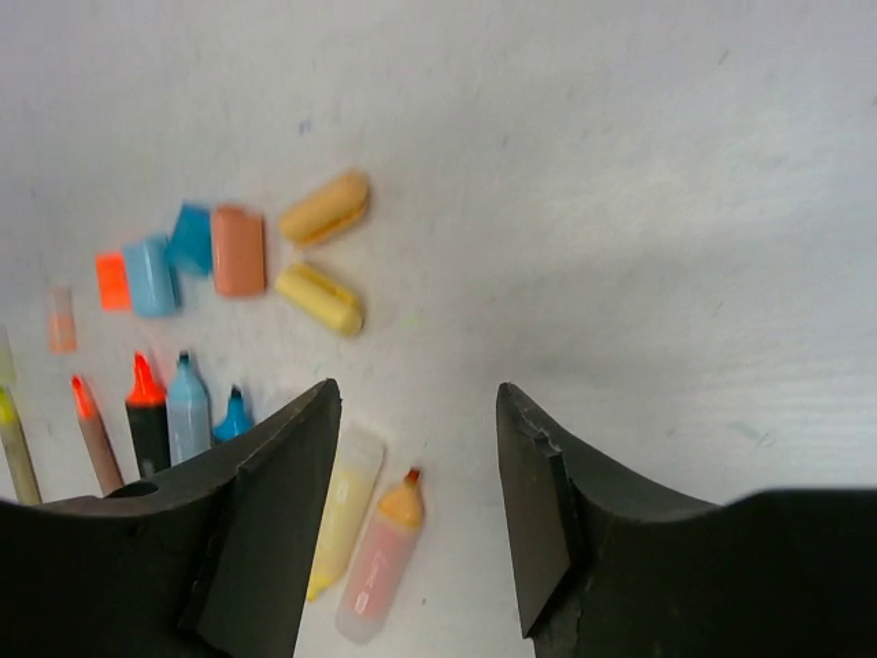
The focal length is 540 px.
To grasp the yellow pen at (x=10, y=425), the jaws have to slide left.
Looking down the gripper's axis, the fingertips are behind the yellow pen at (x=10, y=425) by 3.7 inches.
